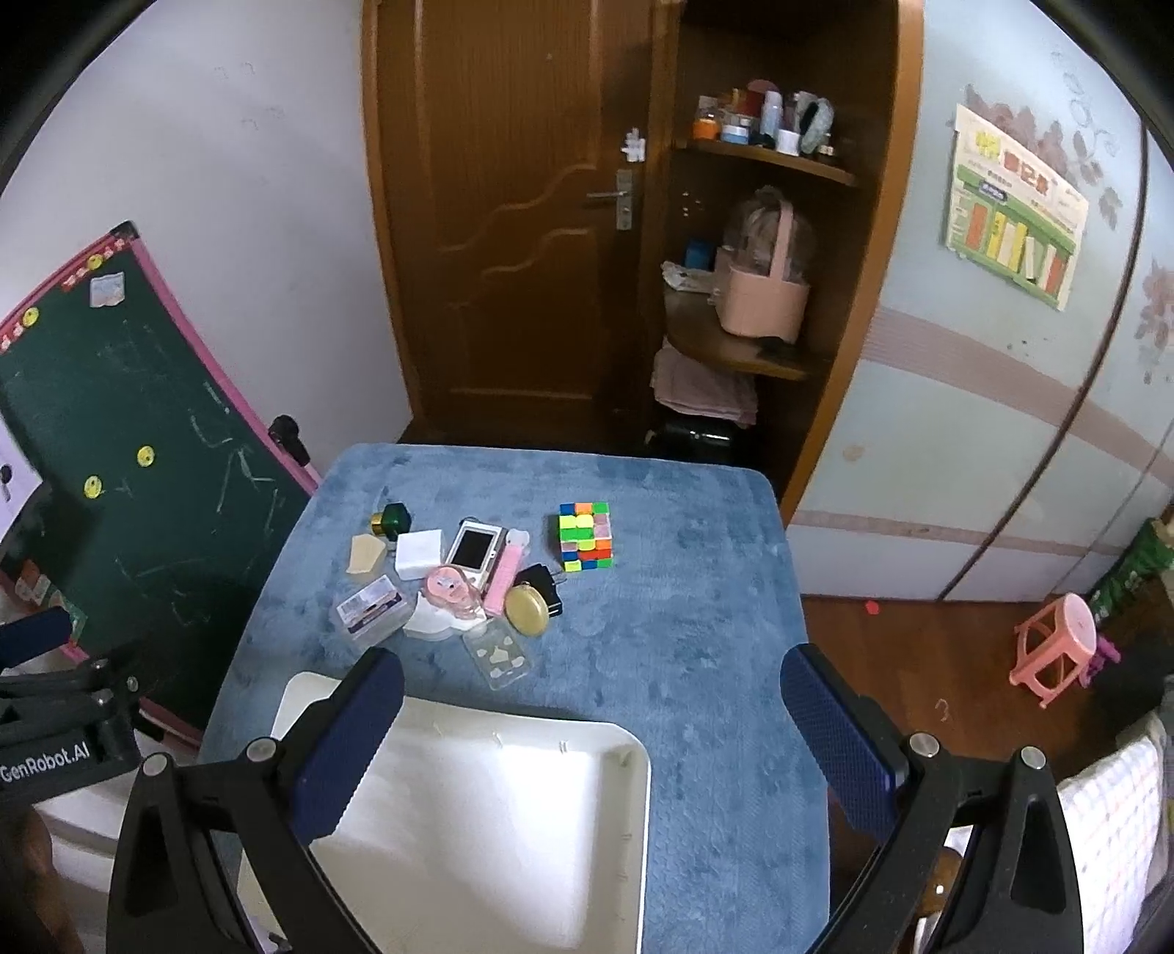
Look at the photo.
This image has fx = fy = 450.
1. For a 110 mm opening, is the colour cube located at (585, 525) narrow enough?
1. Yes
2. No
1
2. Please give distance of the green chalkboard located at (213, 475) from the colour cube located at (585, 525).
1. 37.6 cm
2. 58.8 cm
2
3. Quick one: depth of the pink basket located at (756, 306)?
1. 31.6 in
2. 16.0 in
1
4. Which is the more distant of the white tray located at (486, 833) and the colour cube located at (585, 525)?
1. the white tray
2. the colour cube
2
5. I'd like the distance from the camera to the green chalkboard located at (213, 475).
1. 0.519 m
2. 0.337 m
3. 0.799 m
1
